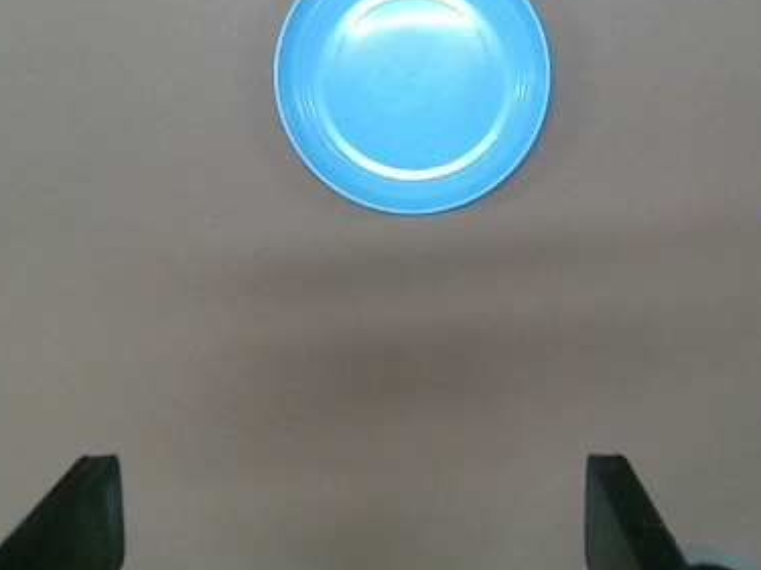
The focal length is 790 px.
> Is the gap between the fingertips and the blue plate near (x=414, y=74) smaller than 200mm? Reply YES or NO.
NO.
